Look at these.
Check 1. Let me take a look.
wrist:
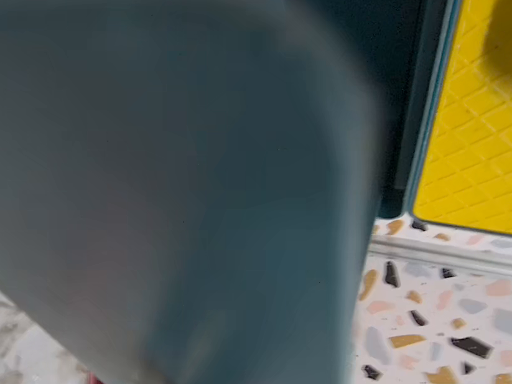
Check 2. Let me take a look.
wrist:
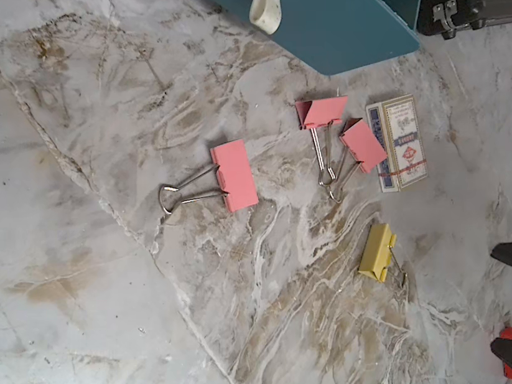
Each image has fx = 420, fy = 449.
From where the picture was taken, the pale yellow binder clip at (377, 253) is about 44.7 cm away.
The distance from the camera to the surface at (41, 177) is 24.6 cm.
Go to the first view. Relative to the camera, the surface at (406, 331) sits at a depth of 83.6 cm.
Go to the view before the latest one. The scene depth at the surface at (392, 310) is 85.6 cm.
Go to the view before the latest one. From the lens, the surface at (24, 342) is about 18.0 cm away.
